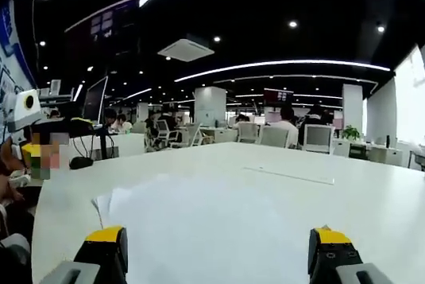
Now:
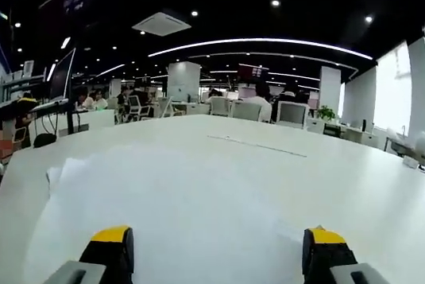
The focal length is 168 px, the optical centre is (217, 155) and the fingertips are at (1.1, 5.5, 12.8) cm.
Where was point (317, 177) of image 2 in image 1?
[342, 203]
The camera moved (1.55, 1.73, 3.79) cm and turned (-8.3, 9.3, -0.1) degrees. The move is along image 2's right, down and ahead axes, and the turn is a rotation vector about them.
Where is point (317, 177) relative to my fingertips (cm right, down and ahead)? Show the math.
Match in image 1: (342, 203)
Lens distortion: too large to triangulate
Depth by eye ~ 26.7 cm
Right of the camera ~ 18.2 cm
Down from the camera ~ 4.0 cm
Offset = (right, down, depth) - fingertips = (18.2, 4.0, 26.7) - (1.1, 5.5, 12.8) = (17.1, -1.5, 13.9) cm
Between the fingers? no
